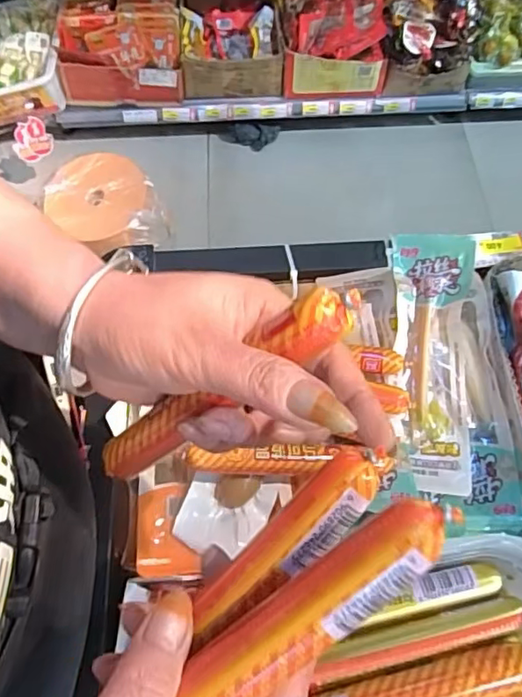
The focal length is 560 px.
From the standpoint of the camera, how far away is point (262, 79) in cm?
142.9

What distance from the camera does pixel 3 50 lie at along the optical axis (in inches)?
56.75

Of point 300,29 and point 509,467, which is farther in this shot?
point 300,29

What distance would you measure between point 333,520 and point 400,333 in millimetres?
312

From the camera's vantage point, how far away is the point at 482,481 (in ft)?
1.553

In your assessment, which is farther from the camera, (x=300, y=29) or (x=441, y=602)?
(x=300, y=29)

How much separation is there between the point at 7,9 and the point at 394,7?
1.065 meters

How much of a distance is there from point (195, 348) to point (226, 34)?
5.005 feet

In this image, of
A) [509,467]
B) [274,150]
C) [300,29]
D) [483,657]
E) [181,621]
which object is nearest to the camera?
[181,621]

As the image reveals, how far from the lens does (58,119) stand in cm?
150.7

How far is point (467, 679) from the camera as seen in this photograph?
0.320 meters

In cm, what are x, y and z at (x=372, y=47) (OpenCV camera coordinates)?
(28.6, -77.3, 136.6)

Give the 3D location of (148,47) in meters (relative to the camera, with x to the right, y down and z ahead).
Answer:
(-0.286, -0.766, 1.374)

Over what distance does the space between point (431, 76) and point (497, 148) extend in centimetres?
51.5

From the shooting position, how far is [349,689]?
1.068 ft

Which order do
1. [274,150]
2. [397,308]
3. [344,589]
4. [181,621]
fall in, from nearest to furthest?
[344,589] < [181,621] < [397,308] < [274,150]

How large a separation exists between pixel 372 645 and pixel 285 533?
154 mm

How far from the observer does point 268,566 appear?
227 mm

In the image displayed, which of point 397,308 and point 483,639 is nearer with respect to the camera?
point 483,639

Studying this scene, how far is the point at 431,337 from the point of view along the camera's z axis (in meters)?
0.508

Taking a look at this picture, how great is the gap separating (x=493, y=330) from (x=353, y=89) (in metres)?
1.188

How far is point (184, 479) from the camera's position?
19.43 inches

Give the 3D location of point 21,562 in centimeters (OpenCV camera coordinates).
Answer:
(-11.7, 10.3, 29.4)
